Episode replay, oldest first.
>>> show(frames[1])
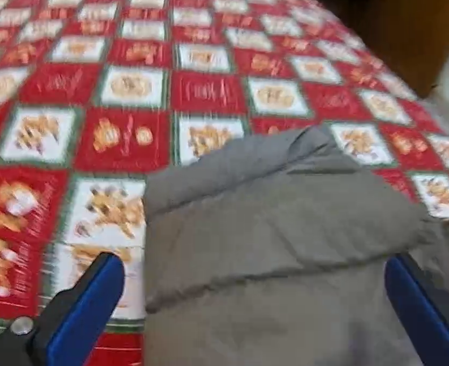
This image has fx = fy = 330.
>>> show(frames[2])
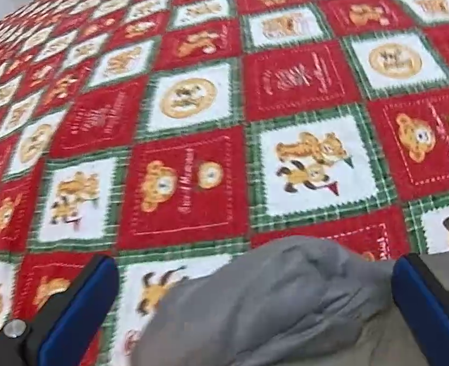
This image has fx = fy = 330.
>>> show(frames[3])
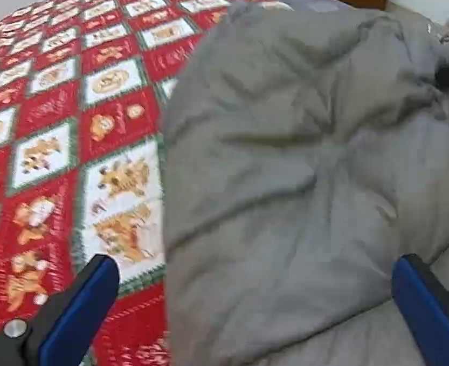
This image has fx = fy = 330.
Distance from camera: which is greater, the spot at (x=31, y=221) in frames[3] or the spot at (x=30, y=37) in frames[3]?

Looks like the spot at (x=30, y=37) in frames[3].

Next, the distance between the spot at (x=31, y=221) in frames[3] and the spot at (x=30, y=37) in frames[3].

Just about 23 inches.

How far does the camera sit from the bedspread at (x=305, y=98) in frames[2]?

It's 9 inches away.

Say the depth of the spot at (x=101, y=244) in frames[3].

Around 9 inches.

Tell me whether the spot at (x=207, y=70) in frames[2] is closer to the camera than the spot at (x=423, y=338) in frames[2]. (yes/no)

no

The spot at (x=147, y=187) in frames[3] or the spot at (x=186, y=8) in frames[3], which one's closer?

The spot at (x=147, y=187) in frames[3], it seems.

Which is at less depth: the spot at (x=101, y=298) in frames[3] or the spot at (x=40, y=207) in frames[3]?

Going with the spot at (x=101, y=298) in frames[3].

